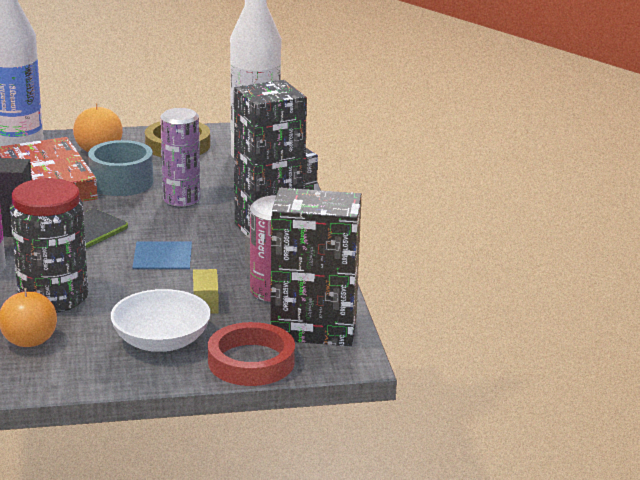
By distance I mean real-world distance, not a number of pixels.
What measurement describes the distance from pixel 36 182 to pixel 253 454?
93.9cm

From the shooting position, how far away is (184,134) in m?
1.89

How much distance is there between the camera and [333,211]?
1556mm

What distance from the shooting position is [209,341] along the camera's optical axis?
1.58m

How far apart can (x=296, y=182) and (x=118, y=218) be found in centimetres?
25.7

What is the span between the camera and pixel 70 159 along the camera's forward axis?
2.00 m

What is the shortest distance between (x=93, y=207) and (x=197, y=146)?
17.3 centimetres

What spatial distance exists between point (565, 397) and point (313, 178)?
95.7 cm

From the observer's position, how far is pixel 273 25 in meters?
2.02

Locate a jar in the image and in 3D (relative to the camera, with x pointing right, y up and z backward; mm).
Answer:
[50, 241], at (-319, -2, -1625)

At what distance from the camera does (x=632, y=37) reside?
4.23 m

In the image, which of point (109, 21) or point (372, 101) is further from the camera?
point (109, 21)

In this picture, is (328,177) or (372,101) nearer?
(328,177)

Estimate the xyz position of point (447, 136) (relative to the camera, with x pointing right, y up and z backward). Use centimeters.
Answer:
(35.1, 28.5, -377.3)

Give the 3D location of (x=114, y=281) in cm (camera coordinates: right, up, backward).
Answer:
(-26.2, -5.3, -175.0)

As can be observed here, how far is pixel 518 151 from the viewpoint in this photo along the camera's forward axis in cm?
369.3

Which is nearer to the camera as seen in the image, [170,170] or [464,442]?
[170,170]

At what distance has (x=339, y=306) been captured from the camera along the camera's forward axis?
160.0 cm
